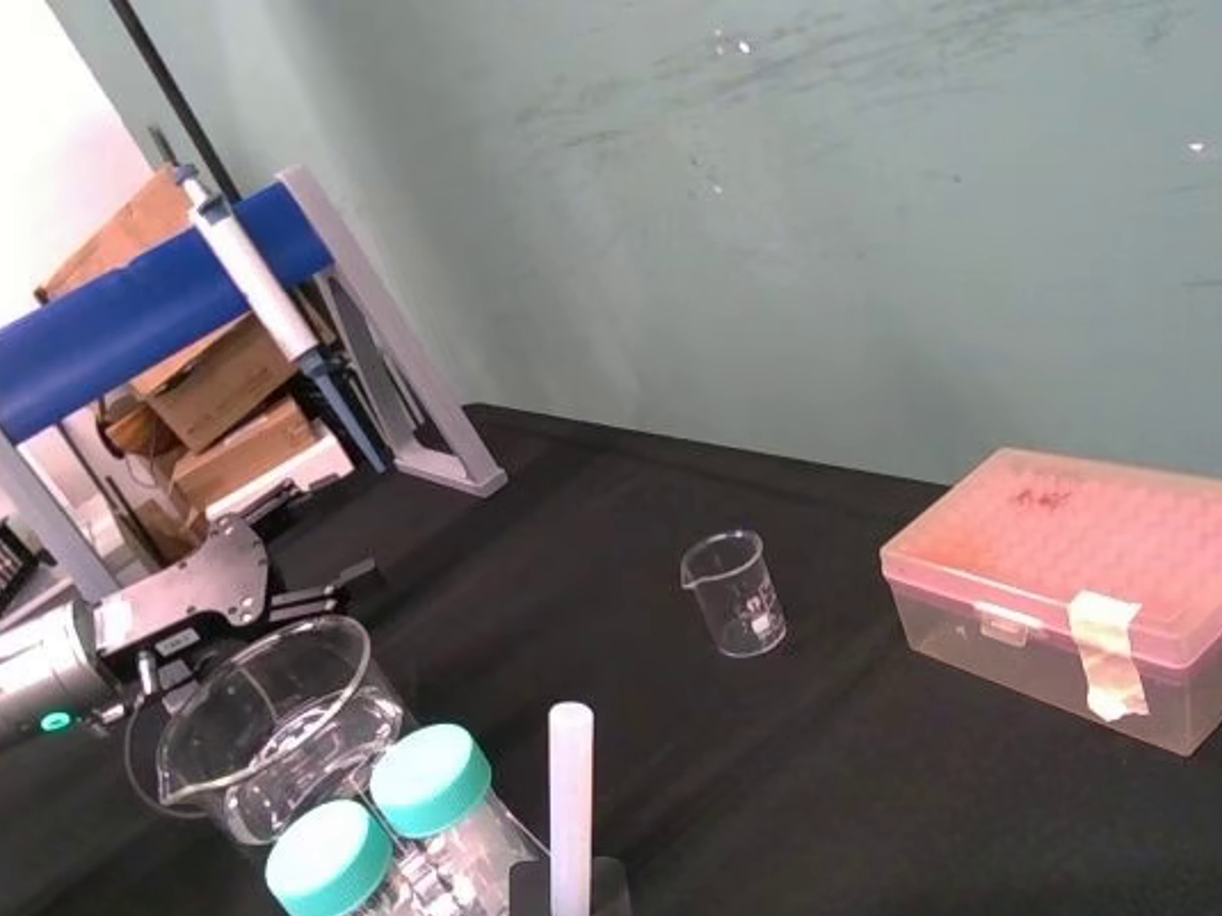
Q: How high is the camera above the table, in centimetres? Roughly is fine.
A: 28 cm
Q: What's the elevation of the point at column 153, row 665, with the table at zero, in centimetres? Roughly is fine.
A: 11 cm
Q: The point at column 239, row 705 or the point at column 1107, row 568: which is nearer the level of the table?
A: the point at column 1107, row 568
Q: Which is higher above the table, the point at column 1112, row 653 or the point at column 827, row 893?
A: the point at column 1112, row 653
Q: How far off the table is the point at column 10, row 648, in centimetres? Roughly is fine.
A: 14 cm
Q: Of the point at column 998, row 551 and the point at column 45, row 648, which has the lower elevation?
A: the point at column 998, row 551
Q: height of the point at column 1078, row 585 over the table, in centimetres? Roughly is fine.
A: 5 cm
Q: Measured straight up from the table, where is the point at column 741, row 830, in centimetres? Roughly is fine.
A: 0 cm
